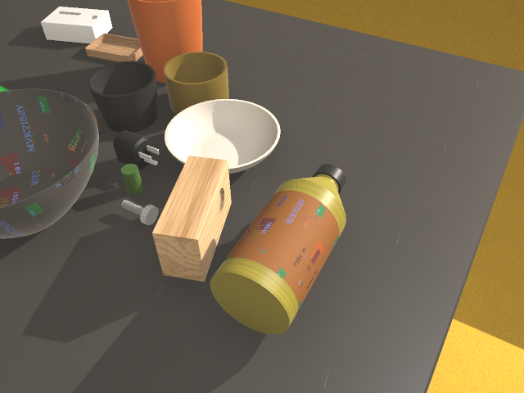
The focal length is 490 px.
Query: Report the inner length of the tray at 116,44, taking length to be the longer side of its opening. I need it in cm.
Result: 7.4 centimeters
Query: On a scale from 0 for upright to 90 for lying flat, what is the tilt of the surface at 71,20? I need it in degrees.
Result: 89°
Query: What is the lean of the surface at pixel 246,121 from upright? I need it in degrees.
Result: 50°
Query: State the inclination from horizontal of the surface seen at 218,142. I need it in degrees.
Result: 0°
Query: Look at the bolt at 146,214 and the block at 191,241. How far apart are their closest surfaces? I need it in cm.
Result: 2.7 centimeters
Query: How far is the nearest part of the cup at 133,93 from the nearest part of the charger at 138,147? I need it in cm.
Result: 3.5 centimeters
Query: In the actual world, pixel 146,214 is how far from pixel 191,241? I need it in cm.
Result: 9.0 centimeters
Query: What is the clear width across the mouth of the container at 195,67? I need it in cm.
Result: 7.0 centimeters
